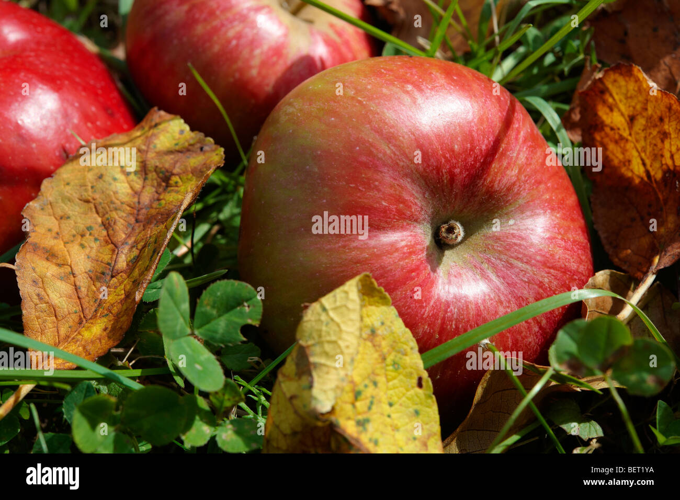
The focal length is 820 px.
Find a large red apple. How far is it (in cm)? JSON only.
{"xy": [412, 206], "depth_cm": 17.7}
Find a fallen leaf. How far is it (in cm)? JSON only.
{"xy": [106, 234], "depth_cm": 18.3}
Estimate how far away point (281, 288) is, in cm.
17.6
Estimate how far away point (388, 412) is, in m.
0.158
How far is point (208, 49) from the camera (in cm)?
21.3
